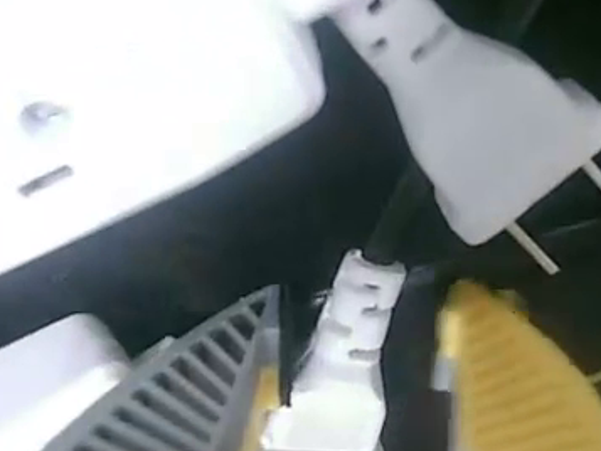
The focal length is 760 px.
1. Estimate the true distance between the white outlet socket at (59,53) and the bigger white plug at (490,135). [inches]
2.0 inches
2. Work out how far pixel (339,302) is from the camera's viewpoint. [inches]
4.5 inches
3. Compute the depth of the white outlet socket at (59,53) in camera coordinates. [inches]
2.9 inches
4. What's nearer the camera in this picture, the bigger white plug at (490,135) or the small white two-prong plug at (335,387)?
the bigger white plug
